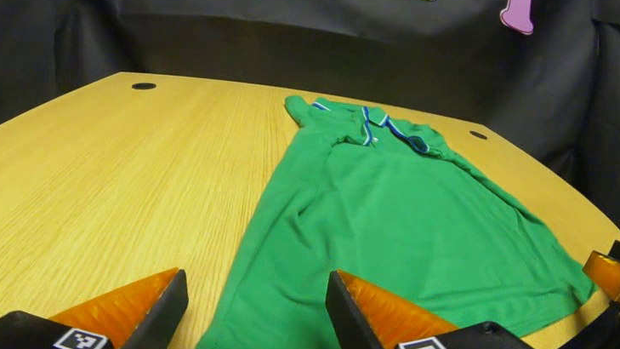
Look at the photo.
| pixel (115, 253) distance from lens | 6.2 inches |
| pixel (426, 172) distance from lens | 14.5 inches |
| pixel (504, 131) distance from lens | 30.3 inches |
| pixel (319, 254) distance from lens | 8.4 inches |
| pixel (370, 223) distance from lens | 10.1 inches |
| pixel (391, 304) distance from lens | 4.5 inches |
